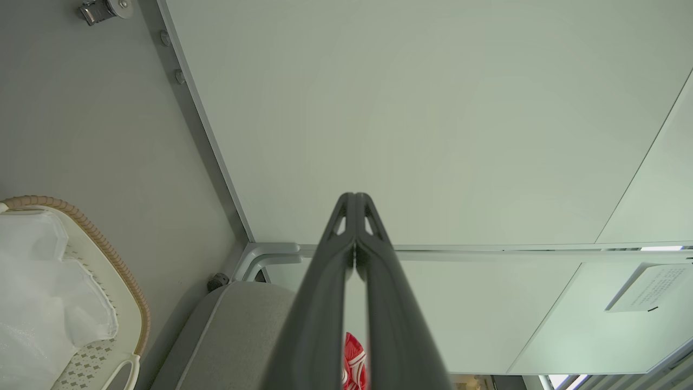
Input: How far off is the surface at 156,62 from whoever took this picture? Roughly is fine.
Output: About 600 millimetres
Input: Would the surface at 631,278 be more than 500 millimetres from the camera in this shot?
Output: Yes
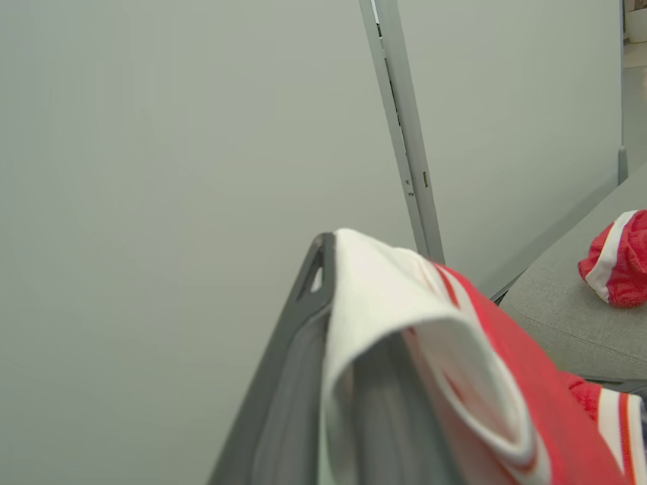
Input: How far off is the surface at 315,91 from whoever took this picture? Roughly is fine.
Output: About 612 millimetres
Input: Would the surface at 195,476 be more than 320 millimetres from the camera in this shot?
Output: Yes
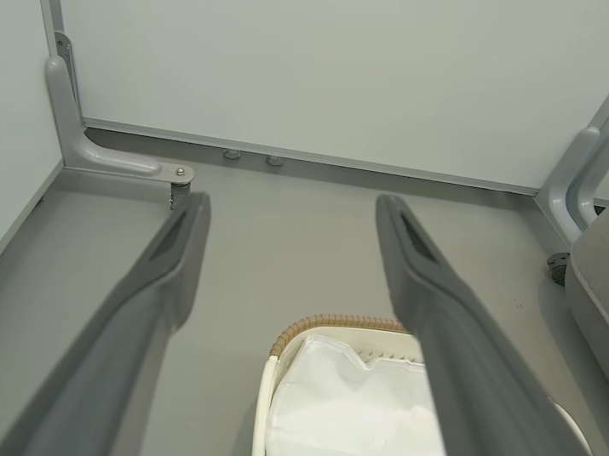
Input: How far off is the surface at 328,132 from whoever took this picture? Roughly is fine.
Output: About 772 millimetres
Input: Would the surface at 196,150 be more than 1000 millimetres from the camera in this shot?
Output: No
